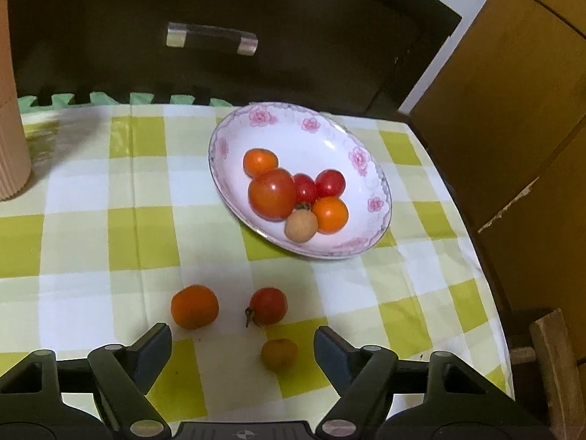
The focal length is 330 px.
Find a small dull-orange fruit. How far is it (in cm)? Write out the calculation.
Position in the image: (279, 353)
Edge pixels: (260, 356), (297, 356)
Size in the image = 297 − 260 = 37 px
Real size ≈ 2.7 cm
Distance = focal length × real size ÷ size in the image = 330 × 2.7 ÷ 37 = 24.1 cm
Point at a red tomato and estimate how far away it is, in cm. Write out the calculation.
Position in the image: (268, 307)
Edge pixels: (248, 309), (287, 304)
Size in the image = √((287 − 248)² + (309 − 304)²) = 39 px
Real size ≈ 2.9 cm
Distance = focal length × real size ÷ size in the image = 330 × 2.9 ÷ 39 = 24.5 cm
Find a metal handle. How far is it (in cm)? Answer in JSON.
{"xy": [212, 39], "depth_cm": 26.4}
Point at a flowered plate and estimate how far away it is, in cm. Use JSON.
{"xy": [333, 137], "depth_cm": 33.4}
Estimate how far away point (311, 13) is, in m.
0.260
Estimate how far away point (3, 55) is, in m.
0.131
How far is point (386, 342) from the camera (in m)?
0.266
